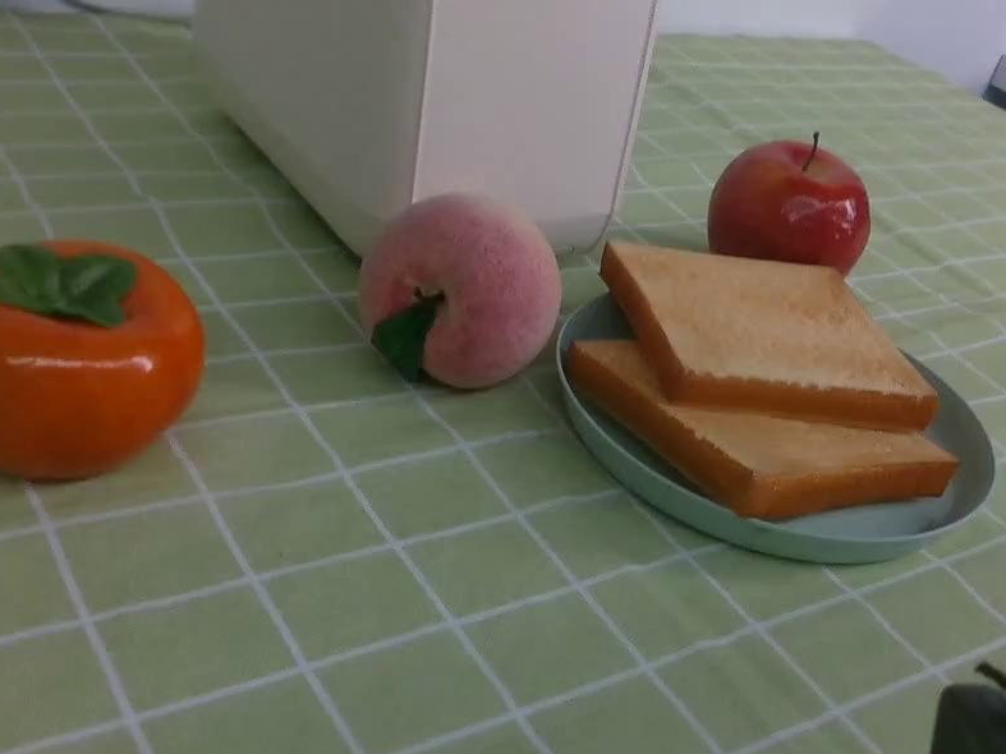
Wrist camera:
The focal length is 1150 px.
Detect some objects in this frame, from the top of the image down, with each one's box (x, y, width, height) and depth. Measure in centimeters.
- white box: [194, 0, 463, 256]; 44.9 cm
- red apple: [707, 133, 164, 142]; 53.0 cm
- pink peach: [359, 193, 202, 196]; 41.0 cm
- bread slice: [601, 242, 337, 189]; 45.7 cm
- gray plate: [557, 295, 439, 269]; 42.0 cm
- bread slice: [565, 340, 392, 180]; 38.3 cm

